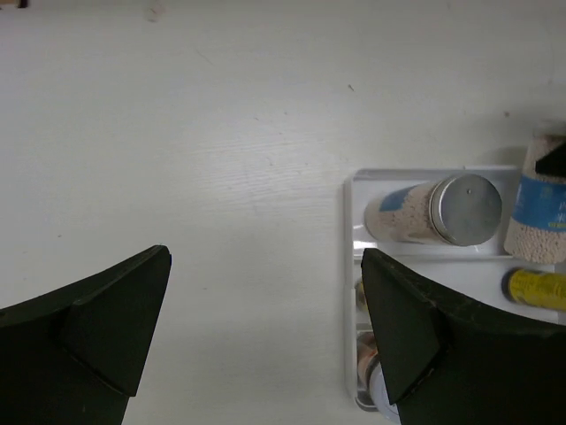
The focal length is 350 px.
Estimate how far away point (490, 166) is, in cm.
43.5
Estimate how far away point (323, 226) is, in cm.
42.4
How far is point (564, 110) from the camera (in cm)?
44.3
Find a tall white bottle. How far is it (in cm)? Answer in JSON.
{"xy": [438, 213], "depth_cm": 26.7}
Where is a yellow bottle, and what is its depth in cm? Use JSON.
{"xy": [535, 287], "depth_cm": 37.0}
